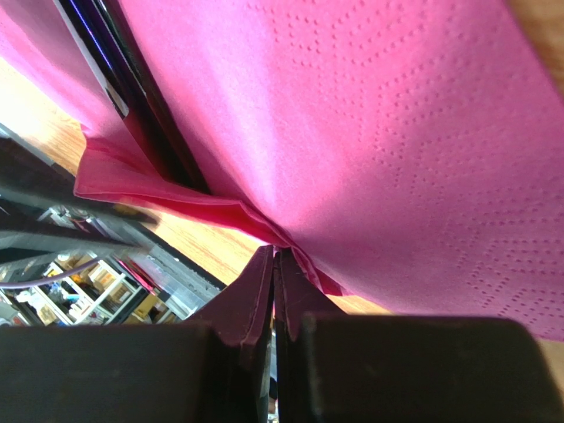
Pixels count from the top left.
Input: how far away is the spot at pixel <488, 249> from the spot at pixel <94, 85>
Give it in mm. Tell me briefly.
Output: Close to 138 mm.
Input: Report the point-to-point distance between the spot at pixel <349, 69> and the spot at pixel <375, 171>. Give it in mm. Tell me briefly.
Output: Roughly 23 mm in a straight line.
Input: hey which is further back, the spot at pixel <427, 173> or the spot at pixel <94, 85>
Tell me briefly.
Output: It's the spot at pixel <94, 85>.
Input: So how far away from us is the spot at pixel <523, 203> in this picture? Give it in mm. Tell me briefly.
Output: Approximately 60 mm.
Input: Tell me how far into the scene the spot at pixel <326, 288> sits, measured from the camera. Give it in mm. Tell me briefly.
Output: I'd estimate 145 mm.
Input: Depth of the spot at pixel <375, 171> from the viewer? Give it in mm. Tell me briefly.
Output: That's 76 mm.
Input: Distance of the spot at pixel <427, 173> relative to the spot at pixel <523, 203>? Give it in mm. Tell me briefly.
Output: I'd say 15 mm.
